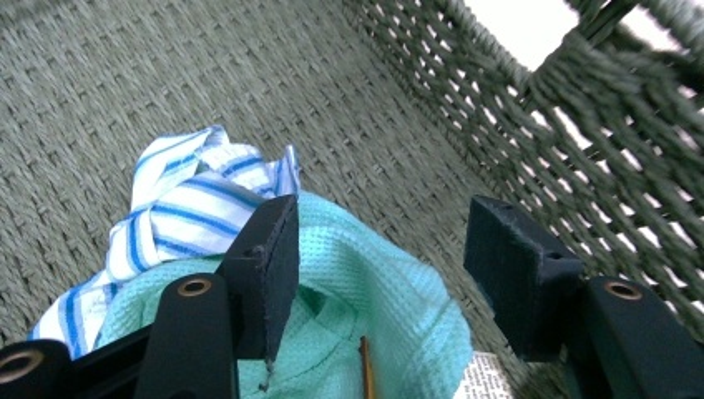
the spot at pixel <585, 32> depth (from camera): 9.7 cm
the spot at pixel <160, 54>-the spot at pixel <224, 225> closer to camera: the spot at pixel <224, 225>
the spot at pixel <630, 190>/the spot at pixel <474, 125> closer to camera: the spot at pixel <630, 190>
the spot at pixel <567, 42> distance to camera: 10.3 cm
the spot at pixel <53, 90> depth from viewpoint: 18.8 cm
the spot at pixel <585, 32> ↔ the spot at pixel <53, 90> distance: 23.9 cm
Euclidean distance the spot at pixel <160, 54> to the spot at pixel <224, 225>: 12.5 cm
